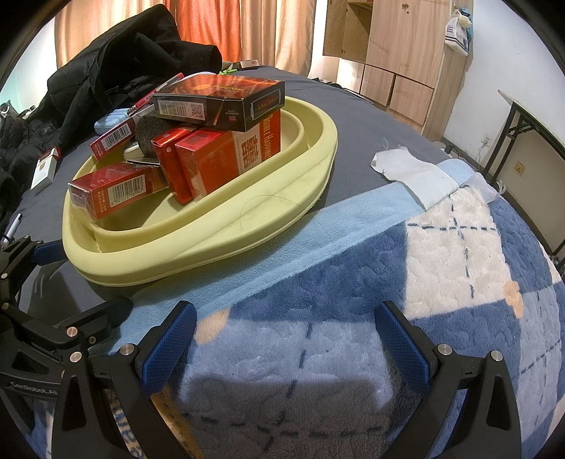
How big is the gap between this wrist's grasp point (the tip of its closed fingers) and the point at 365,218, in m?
0.08

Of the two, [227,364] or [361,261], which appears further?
[361,261]

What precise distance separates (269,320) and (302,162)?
10.0 centimetres

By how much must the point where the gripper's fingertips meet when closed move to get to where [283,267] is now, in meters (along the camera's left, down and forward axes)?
(0.002, -0.020, 0.001)

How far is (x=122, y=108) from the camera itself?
0.32 meters

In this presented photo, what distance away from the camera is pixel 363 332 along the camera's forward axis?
105 millimetres

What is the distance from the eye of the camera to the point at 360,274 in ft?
0.41

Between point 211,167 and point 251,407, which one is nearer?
point 251,407

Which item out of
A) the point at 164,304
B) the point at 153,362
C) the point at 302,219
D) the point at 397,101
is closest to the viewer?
the point at 153,362

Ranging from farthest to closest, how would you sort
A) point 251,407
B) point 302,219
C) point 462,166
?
1. point 462,166
2. point 302,219
3. point 251,407

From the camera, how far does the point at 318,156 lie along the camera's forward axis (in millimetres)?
147

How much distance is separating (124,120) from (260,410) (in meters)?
0.28

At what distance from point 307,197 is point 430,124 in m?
1.77

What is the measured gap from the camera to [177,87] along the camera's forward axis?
13.0cm

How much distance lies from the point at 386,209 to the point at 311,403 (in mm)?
139

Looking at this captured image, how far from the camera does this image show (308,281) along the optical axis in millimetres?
125

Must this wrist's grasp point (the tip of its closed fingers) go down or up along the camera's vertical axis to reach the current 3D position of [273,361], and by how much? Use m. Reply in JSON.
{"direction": "down", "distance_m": 0.025}

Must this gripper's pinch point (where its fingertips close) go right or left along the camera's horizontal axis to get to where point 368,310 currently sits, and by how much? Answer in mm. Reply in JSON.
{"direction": "right", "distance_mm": 46}

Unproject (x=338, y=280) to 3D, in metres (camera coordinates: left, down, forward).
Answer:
(-0.032, 0.024, 0.124)

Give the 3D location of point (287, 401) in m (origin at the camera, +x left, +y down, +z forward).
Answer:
(-0.002, 0.079, 0.086)

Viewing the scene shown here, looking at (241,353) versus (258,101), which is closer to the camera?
(241,353)

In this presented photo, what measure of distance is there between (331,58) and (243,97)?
7.588 feet

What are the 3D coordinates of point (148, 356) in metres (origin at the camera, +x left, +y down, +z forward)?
(0.050, 0.043, 0.061)

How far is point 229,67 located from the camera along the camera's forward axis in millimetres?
472

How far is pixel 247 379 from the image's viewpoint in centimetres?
9.3

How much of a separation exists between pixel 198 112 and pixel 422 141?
0.28 metres

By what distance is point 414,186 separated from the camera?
0.17 metres
